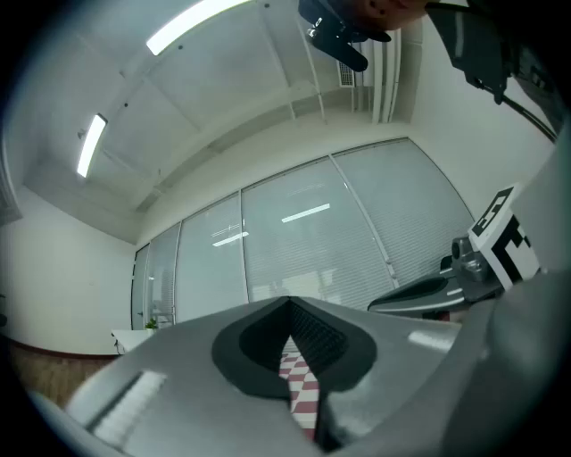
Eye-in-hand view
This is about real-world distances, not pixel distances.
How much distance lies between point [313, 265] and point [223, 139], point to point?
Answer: 2.19 m.
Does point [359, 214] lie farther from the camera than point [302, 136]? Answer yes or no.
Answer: No.
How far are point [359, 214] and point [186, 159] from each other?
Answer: 2.41 m.
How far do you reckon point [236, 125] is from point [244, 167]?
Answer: 0.64 m.
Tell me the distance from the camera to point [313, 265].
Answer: 0.92 m.
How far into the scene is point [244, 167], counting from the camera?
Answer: 1.55 m.
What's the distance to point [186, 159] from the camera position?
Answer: 1.66 m.
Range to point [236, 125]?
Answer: 1.48 m.
